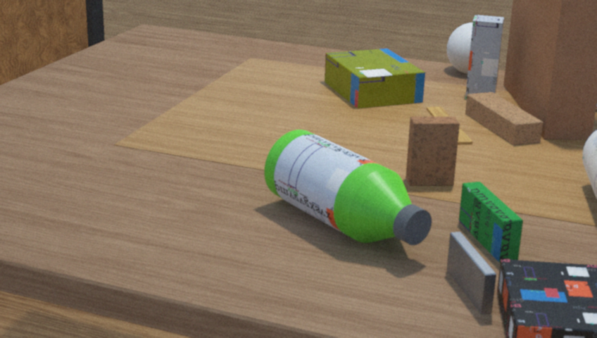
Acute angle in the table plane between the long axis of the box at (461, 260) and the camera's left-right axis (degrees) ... 77°
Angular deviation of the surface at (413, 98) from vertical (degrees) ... 0°
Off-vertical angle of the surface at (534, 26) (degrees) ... 0°
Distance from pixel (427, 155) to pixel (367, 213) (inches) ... 6.3 inches
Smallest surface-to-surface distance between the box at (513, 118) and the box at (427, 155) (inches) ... 4.9 inches
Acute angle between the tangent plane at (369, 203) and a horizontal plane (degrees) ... 64°
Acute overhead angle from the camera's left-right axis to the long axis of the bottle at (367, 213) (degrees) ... 52°
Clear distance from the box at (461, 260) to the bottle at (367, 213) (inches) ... 0.9 inches
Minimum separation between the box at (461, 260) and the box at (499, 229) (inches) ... 1.5 inches
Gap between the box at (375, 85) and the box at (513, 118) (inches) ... 2.3 inches
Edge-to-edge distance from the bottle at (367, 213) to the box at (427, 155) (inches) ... 2.9 inches
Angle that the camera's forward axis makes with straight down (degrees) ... 68°
